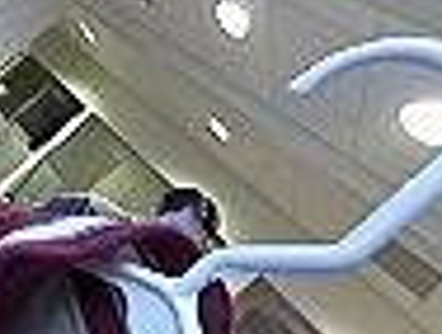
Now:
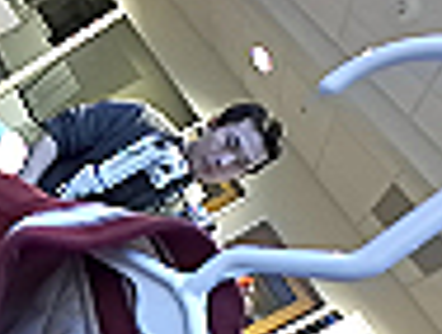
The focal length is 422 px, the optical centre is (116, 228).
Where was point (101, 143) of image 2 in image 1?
hidden
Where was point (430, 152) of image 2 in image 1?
[381, 186]
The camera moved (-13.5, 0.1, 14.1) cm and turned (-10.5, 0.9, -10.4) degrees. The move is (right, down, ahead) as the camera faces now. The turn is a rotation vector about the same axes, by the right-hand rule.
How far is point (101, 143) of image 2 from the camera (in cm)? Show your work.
Same point in image 1: hidden, so can't triangulate
Estimated depth ≈ 114.2 cm
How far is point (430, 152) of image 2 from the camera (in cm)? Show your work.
Same point in image 1: (381, 186)
Lens distortion: small
Corrected for the turn = (381, 186) rotated by (10.5, -0.9, 10.4) degrees = (389, 156)
Shift in x = 389 - 430 = -41 px
Pixels from centre = 389 - 116 = 273 px
Depth = (focal length · move right - pixels from centre · move ahead) / shift = (422 · (-13.5) - 273 · 14.1) / (-41) = (-5697 - 3849.3) / (-41) = -9546.3 / (-41) = 232.8 cm
